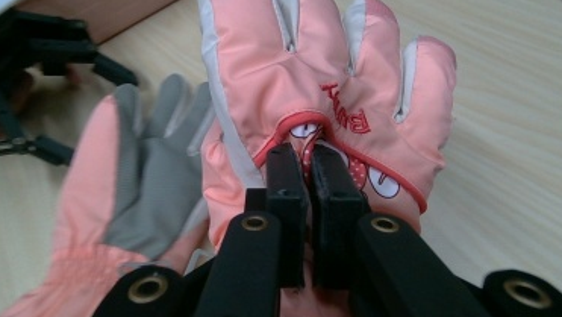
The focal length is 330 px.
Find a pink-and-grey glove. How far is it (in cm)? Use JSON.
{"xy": [132, 211], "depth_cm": 20.4}
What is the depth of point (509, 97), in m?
0.234
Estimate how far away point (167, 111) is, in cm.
25.0
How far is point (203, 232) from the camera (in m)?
0.208
